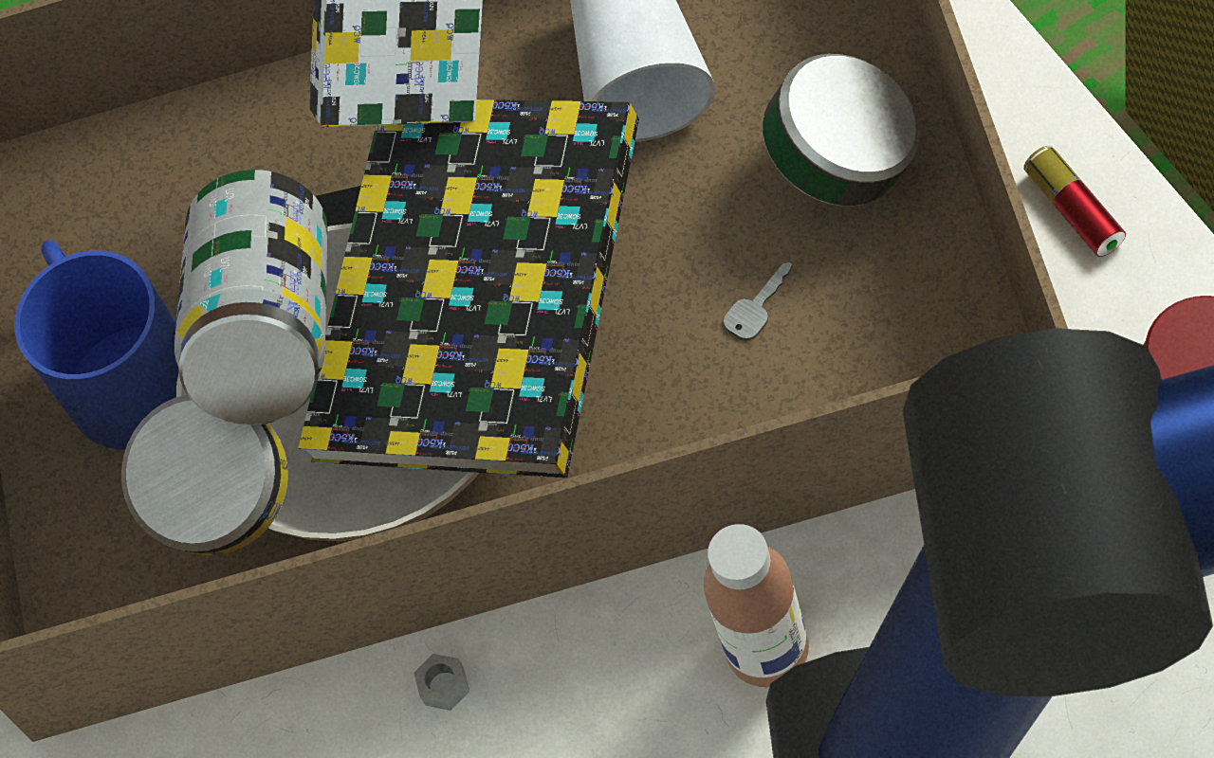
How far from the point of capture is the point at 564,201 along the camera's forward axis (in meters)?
1.59

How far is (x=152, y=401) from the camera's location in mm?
1638

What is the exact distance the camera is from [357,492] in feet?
5.36

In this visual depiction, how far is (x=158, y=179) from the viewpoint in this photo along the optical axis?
1.75m

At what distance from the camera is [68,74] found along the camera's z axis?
1742 mm

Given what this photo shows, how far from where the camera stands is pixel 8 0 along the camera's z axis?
9.863 feet

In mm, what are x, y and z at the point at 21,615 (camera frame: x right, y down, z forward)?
(-331, 134, 1635)

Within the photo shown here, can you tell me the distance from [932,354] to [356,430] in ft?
1.07

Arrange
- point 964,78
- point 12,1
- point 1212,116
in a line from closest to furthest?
point 964,78 → point 1212,116 → point 12,1

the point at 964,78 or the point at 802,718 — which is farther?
the point at 964,78

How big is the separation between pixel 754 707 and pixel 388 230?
0.33 metres

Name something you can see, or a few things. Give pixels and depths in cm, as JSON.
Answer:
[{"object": "mug", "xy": [93, 333], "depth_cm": 169.6}, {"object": "book", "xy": [473, 290], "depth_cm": 158.1}]

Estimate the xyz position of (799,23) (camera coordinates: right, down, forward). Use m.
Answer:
(0.115, -0.213, 1.731)

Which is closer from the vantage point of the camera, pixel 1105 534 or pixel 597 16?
pixel 1105 534

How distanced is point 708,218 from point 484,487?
0.21 meters

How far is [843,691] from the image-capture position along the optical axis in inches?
51.93

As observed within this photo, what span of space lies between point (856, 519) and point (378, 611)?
26.6 cm

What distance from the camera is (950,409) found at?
1.07m
